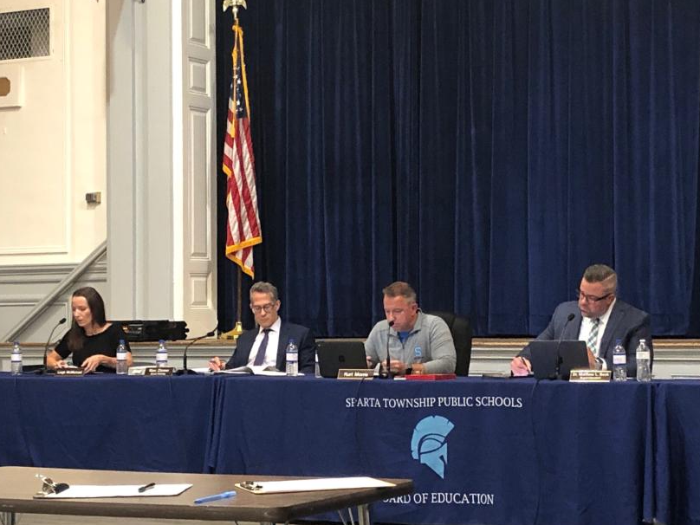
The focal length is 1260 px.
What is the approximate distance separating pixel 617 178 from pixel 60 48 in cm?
485

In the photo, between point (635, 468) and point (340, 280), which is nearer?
point (635, 468)

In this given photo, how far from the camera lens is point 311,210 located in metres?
10.3

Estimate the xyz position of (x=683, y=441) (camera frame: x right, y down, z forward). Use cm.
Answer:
(138, 74, 520)

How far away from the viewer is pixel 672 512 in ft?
17.1

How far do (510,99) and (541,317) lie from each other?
170 centimetres

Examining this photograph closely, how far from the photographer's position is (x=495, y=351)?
8.27m

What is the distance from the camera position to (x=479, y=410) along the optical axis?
5552mm

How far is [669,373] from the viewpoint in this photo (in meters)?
7.91

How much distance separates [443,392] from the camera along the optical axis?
5.61m

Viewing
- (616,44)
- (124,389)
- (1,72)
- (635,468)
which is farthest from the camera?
(1,72)

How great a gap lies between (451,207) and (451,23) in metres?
1.44

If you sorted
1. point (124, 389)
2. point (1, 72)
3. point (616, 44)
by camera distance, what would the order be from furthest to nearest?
point (1, 72), point (616, 44), point (124, 389)

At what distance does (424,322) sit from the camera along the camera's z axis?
21.3 feet

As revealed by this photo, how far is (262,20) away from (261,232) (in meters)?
1.78

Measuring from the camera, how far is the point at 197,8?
1002cm

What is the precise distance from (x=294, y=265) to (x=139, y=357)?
188 centimetres

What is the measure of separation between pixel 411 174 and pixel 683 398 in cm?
508

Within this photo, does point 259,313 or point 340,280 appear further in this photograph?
point 340,280

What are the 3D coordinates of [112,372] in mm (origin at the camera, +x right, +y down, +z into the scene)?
(-1320, 613, 6997)

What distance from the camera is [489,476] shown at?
18.1ft

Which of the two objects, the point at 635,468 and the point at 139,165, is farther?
the point at 139,165

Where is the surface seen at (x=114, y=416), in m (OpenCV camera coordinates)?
(-1.20, 0.78, 6.42)
